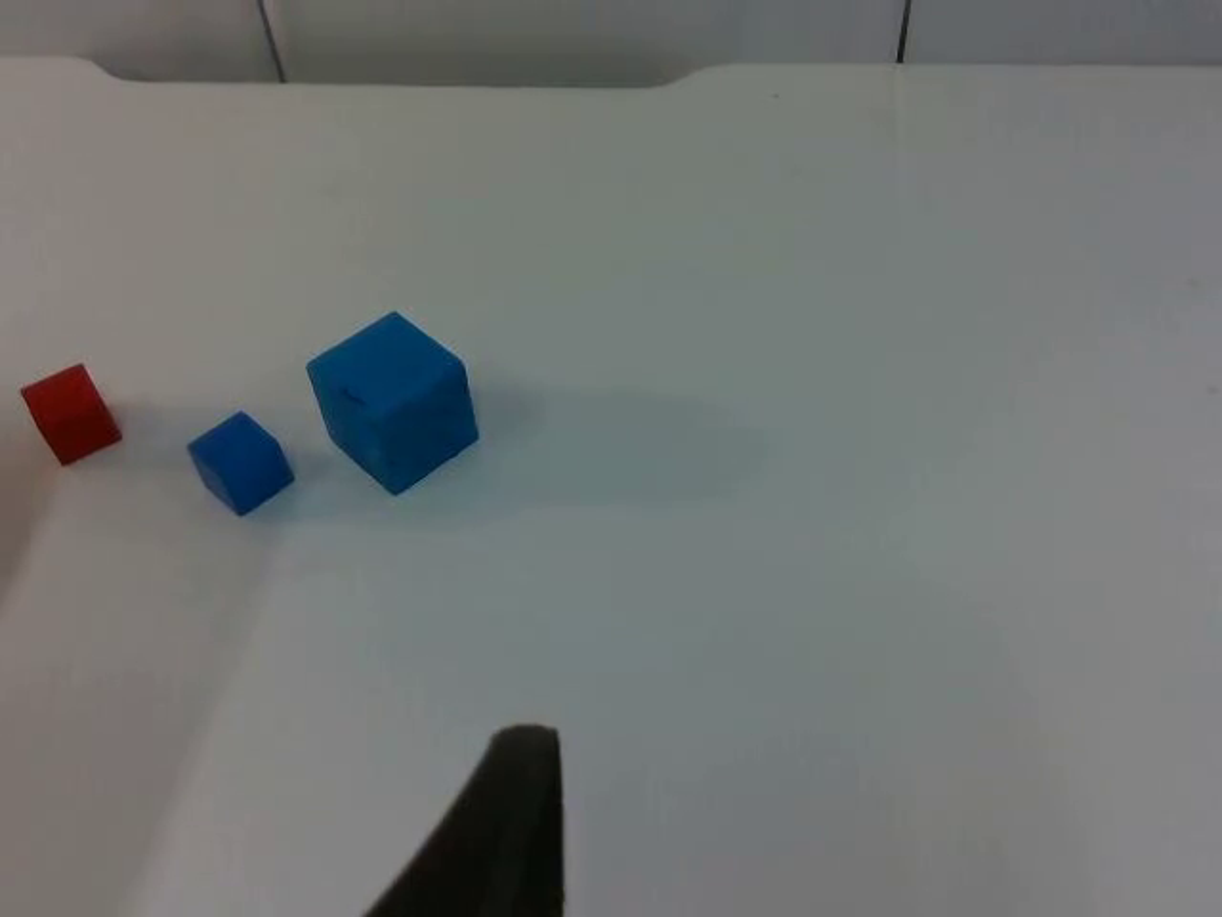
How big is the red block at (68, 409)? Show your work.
Actual span ≈ 3.8 cm
Opposite edges: (52, 376), (90, 453)
Apparent span = √((90 − 52)² + (453 − 376)²) = 86 px
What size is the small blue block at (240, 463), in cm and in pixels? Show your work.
Actual span ≈ 3.6 cm
Opposite edges: (217, 427), (264, 499)
Apparent span = √((264 − 217)² + (499 − 427)²) = 86 px
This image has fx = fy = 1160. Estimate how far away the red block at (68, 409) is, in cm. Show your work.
Distance from the camera = focal length × actual span / apparent span = 1160 × 3.8 / 86 = 51.3 cm
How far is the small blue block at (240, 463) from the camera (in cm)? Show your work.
Distance from the camera = focal length × actual span / apparent span = 1160 × 3.6 / 86 = 48.6 cm
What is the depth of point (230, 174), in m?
0.680
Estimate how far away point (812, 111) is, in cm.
69.6
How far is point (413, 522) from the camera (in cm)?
50.2
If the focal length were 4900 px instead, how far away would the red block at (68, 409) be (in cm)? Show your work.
Distance from the camera = focal length × actual span / apparent span = 4900 × 3.8 / 86 = 216.5 cm
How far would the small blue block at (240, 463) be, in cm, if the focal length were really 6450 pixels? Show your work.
Distance from the camera = focal length × actual span / apparent span = 6450 × 3.6 / 86 = 270.0 cm
